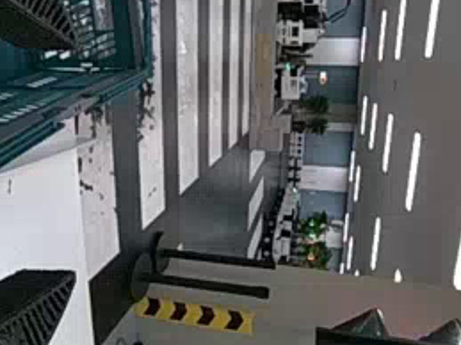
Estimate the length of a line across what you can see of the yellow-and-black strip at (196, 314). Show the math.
Actual span ≈ 79.5 cm
Edge pixels: (136, 305), (252, 324)
Span in pixels = √((252 − 136)² + (324 − 305)²) = 118 px
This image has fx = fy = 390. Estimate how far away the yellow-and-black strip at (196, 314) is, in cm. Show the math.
Distance = focal length × actual span ÷ span in pixels = 390 × 79.5 ÷ 118 = 262.8 cm
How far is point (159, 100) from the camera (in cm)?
276.9
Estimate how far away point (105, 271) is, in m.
2.202
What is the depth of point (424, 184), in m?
5.488
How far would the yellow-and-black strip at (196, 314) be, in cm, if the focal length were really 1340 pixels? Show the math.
Distance = focal length × actual span ÷ span in pixels = 1340 × 79.5 ÷ 118 = 902.8 cm
